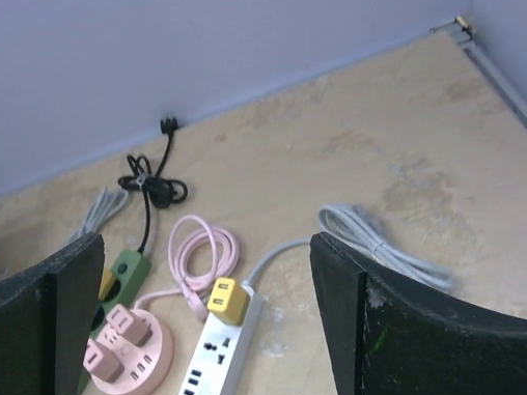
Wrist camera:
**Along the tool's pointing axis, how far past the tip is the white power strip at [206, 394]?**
The gripper's remaining advance to be level with the white power strip at [206, 394] is 2.7 cm.

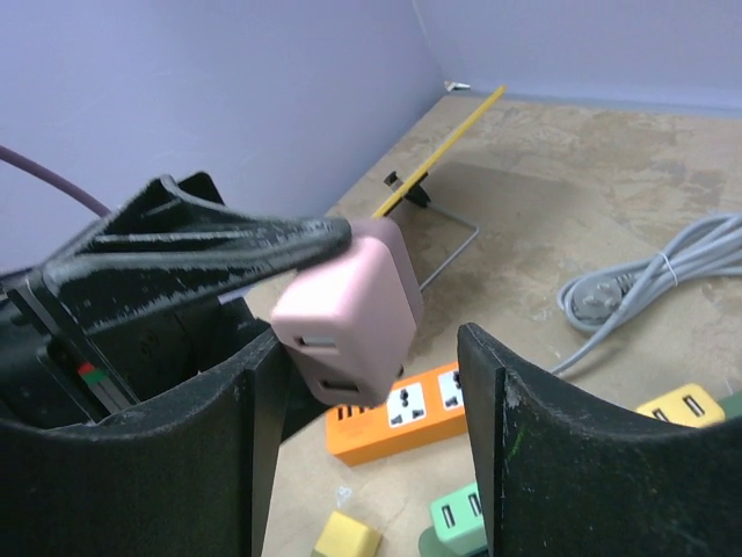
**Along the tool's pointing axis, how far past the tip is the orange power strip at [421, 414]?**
The gripper's remaining advance to be level with the orange power strip at [421, 414] is 6.9 cm.

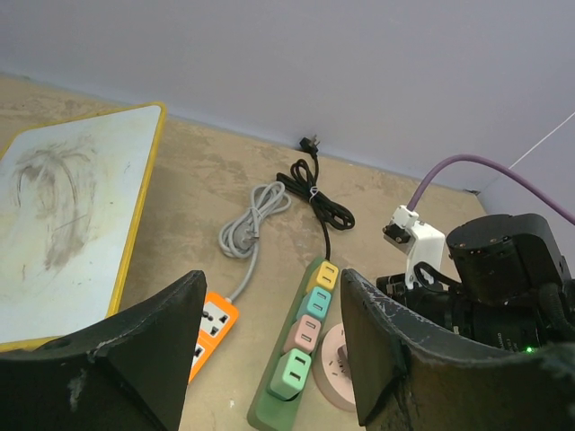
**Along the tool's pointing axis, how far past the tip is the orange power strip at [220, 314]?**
The gripper's remaining advance to be level with the orange power strip at [220, 314] is 11.6 cm.

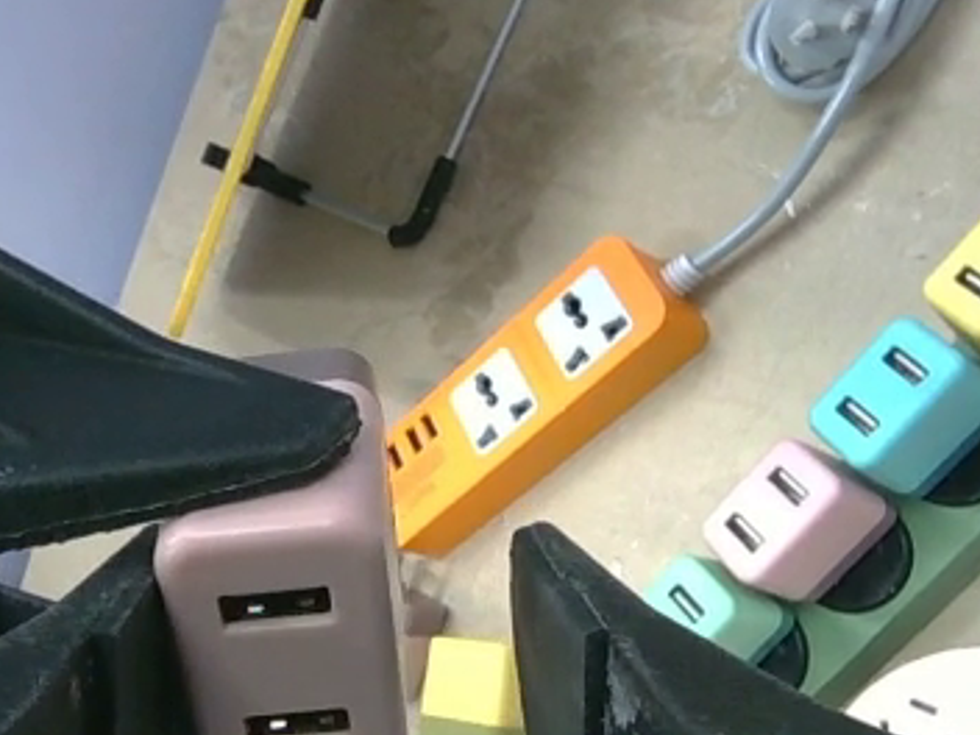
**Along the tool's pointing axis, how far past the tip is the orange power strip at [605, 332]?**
The gripper's remaining advance to be level with the orange power strip at [605, 332] is 20.5 cm.

